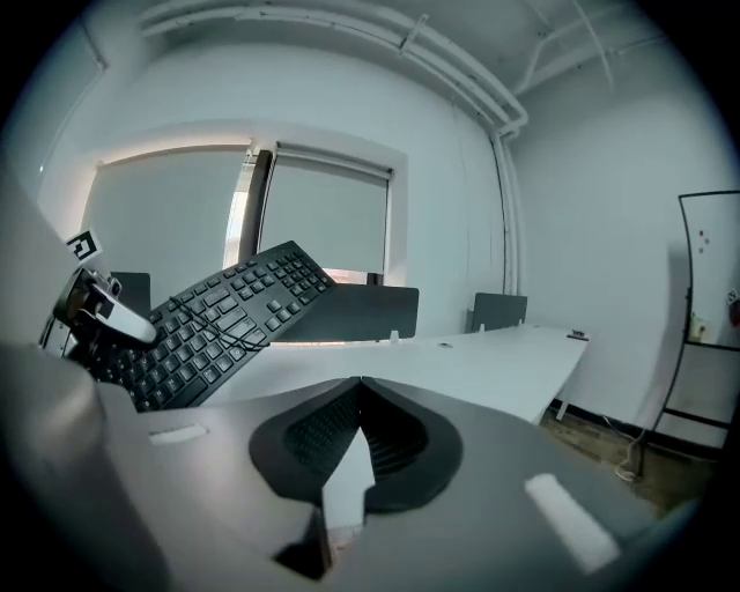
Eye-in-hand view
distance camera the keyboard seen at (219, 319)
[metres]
0.183

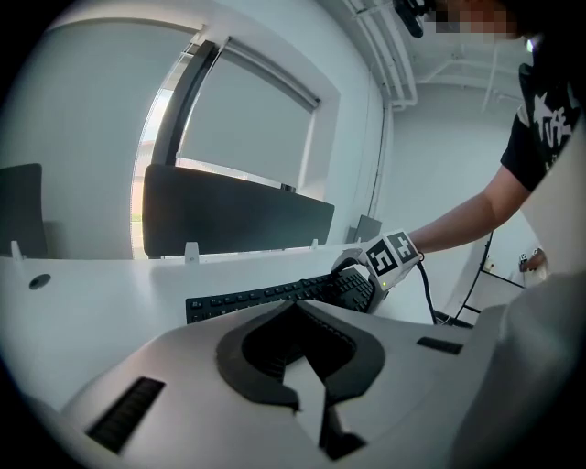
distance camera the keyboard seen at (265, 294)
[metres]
0.240

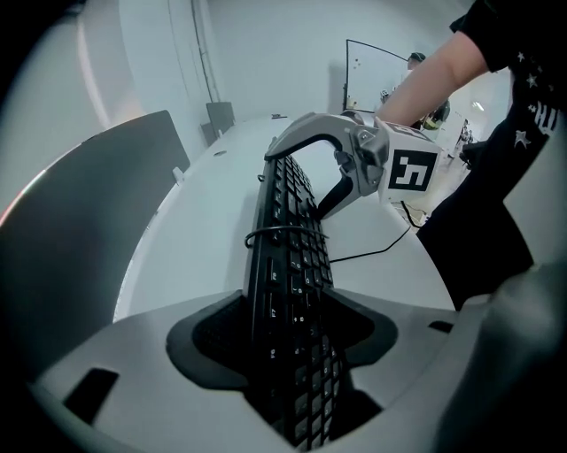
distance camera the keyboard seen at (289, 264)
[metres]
0.112

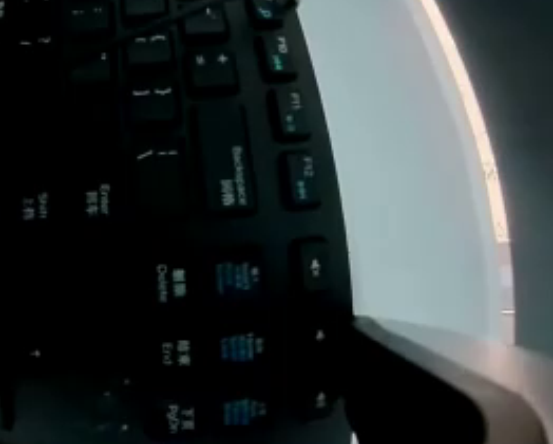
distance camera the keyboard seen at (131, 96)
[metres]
0.090

